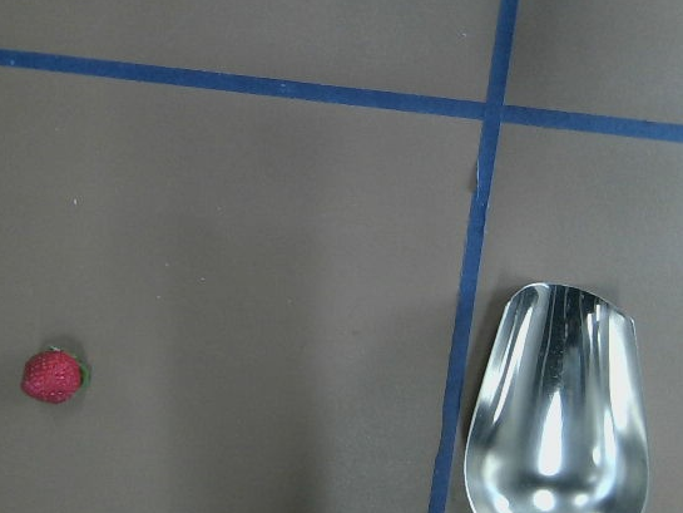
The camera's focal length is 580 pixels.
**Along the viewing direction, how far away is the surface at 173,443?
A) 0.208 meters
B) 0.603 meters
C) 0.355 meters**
C

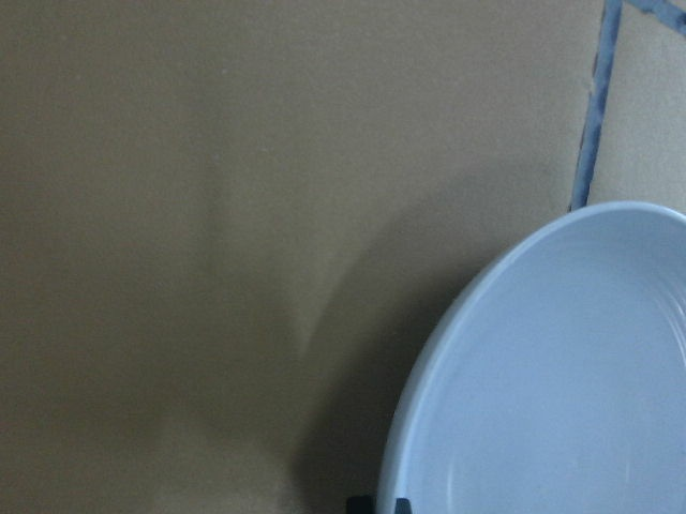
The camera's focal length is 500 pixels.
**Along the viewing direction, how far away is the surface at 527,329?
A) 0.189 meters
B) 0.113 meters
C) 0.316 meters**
A

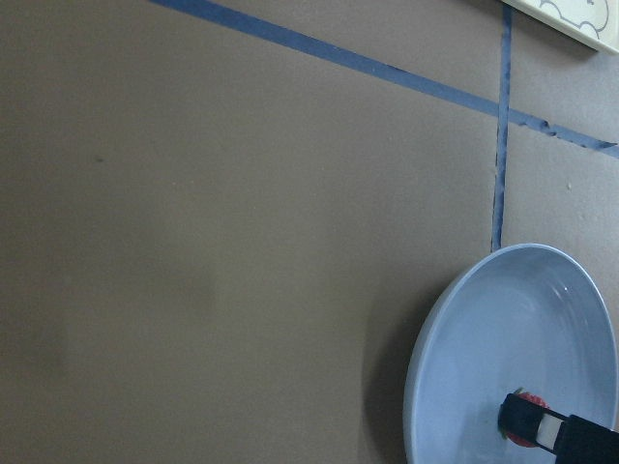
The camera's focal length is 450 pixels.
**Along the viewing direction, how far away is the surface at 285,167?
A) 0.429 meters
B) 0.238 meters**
B

